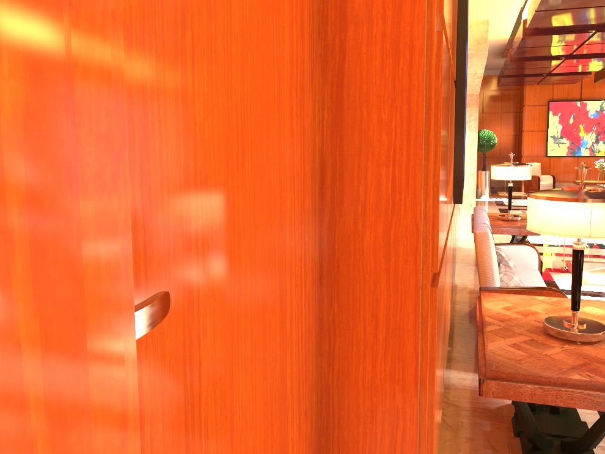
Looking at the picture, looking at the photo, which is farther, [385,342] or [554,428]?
[554,428]

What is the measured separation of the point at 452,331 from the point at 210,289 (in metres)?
3.76

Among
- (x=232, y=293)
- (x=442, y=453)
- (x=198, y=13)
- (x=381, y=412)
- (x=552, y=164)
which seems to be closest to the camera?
(x=198, y=13)

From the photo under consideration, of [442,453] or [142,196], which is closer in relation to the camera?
[142,196]

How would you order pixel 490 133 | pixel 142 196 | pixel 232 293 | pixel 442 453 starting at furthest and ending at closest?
pixel 490 133
pixel 442 453
pixel 232 293
pixel 142 196

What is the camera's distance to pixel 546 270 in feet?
21.4

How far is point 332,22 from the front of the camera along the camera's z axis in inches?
64.7

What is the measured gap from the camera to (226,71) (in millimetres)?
1041

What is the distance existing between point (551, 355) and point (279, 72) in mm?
1760

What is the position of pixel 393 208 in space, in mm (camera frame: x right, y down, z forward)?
(282, -56, 1670)

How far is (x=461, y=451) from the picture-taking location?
270 cm

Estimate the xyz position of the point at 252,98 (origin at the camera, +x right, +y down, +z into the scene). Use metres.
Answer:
(-0.11, -0.28, 1.17)

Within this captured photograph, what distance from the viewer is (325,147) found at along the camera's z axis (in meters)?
1.70

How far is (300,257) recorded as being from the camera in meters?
1.57

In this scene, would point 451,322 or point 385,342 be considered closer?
point 385,342

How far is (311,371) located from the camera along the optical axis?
1.72 metres

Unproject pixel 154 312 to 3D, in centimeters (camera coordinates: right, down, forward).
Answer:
(-17, 10, 64)

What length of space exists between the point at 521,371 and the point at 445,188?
0.78 metres

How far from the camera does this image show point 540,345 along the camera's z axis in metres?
2.44

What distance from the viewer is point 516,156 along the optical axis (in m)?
19.4

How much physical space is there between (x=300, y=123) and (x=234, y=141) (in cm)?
46

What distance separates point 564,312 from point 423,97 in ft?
6.14

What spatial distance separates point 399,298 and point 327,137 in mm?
553
